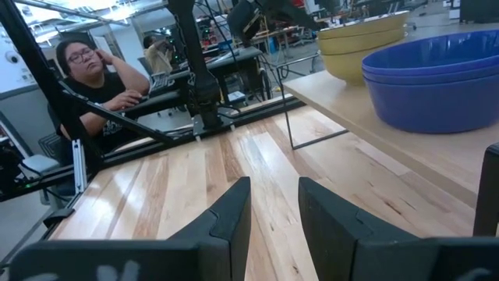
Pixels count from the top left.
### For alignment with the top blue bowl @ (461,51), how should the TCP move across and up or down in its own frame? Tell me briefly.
7.6 inches to the right and 2.1 inches up.

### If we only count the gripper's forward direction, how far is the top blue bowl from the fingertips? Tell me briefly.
The top blue bowl is 6.3 inches ahead.

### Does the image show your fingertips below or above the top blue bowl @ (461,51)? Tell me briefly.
The fingertips appear below the top blue bowl @ (461,51) in the image.

